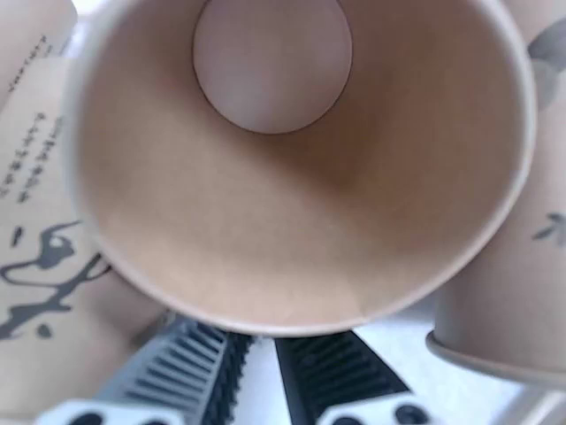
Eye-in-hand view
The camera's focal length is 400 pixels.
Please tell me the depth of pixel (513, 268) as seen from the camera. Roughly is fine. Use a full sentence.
Seen from the camera, pixel (513, 268) lies at a depth of 3in.
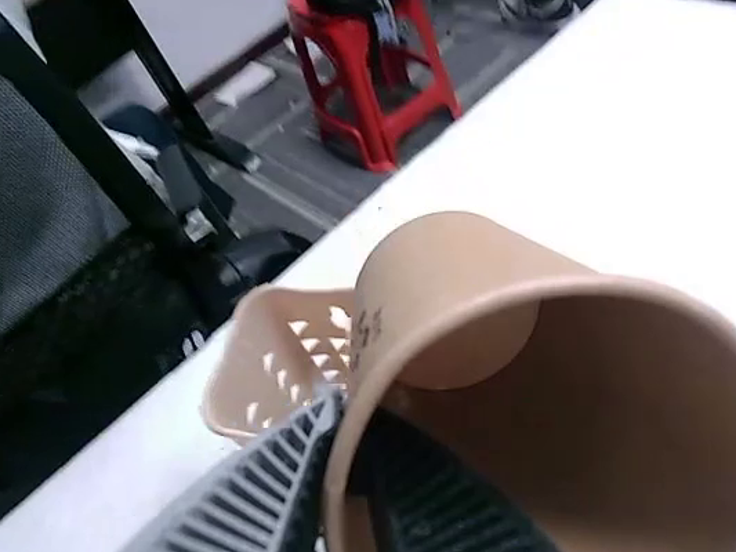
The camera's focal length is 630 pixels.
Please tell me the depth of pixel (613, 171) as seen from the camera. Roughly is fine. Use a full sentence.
Seen from the camera, pixel (613, 171) lies at a depth of 17in.
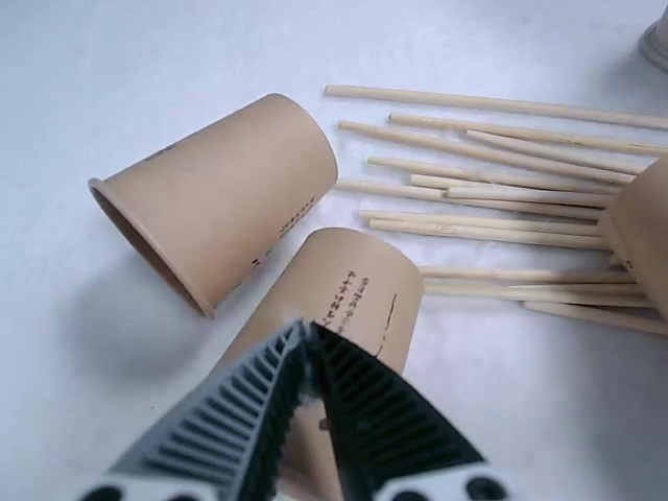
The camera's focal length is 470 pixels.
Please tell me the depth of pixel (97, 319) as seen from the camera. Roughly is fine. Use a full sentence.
Seen from the camera, pixel (97, 319) lies at a depth of 8in.
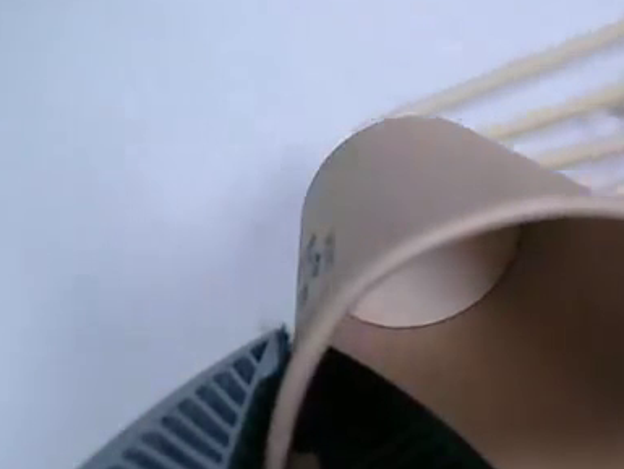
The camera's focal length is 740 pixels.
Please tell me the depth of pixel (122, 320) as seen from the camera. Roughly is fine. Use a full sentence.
Seen from the camera, pixel (122, 320) lies at a depth of 10in.
